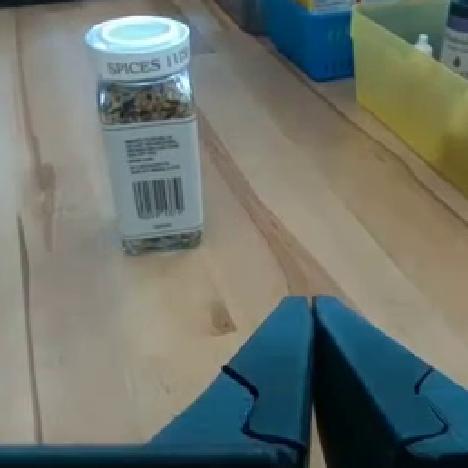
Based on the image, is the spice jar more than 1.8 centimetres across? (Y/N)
Y

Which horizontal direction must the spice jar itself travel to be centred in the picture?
right

